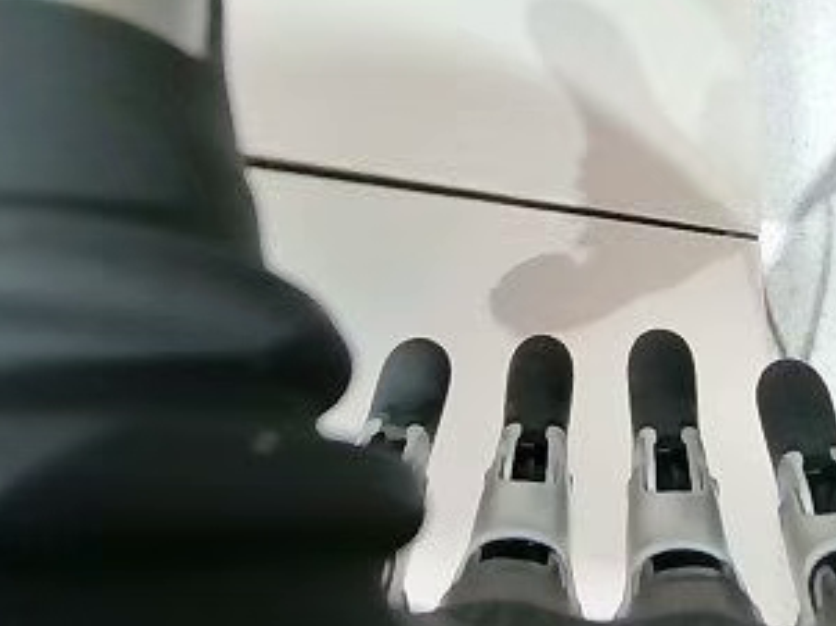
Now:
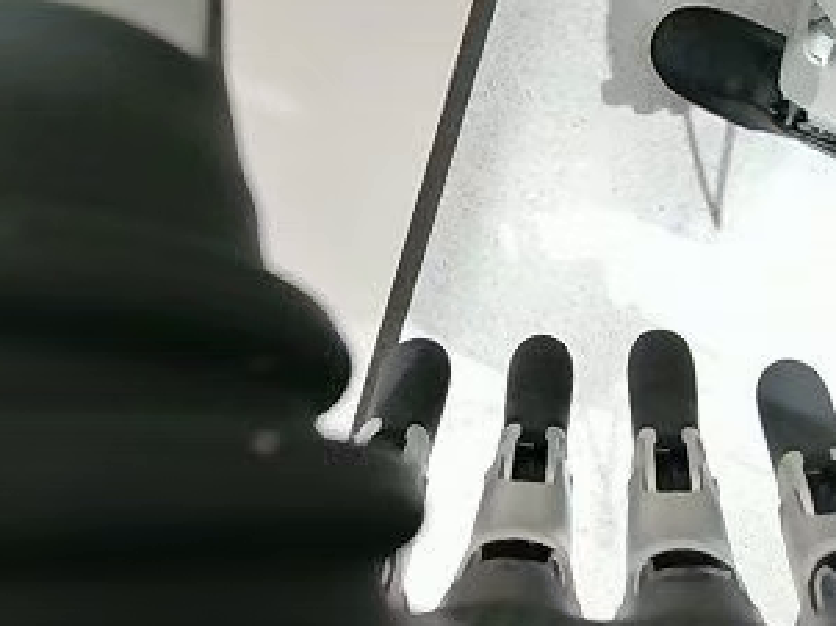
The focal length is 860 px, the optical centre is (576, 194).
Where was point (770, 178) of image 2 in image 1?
out of view
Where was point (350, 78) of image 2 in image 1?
[720, 456]
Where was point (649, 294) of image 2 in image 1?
out of view
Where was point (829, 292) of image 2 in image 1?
out of view
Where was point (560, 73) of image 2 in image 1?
out of view
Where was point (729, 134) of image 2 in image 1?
out of view
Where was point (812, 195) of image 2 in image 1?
out of view
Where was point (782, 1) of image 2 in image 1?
out of view
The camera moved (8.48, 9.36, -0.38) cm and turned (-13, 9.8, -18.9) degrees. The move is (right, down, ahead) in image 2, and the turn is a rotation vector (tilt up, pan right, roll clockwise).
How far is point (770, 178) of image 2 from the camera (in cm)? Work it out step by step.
Same point in image 1: out of view, so can't triangulate
Depth ~ 61.3 cm
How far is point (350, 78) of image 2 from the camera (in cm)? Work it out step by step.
Same point in image 1: (720, 456)
Lens distortion: small
Corrected for the turn = (720, 456) rotated by (13, -9.8, 18.9) degrees = (514, 262)
Disparity in y = 262 - 78 = 184 px
Pixels from centre = 262 - 194 = 68 px
Depth = (focal length * move down - pixels from centre * move ahead) / disparity = (860 * 9.36 - 68 * (-0.38)) / 184 = (8049.6 - (-25.84)) / 184 = 8075.44 / 184 = 43.9 cm
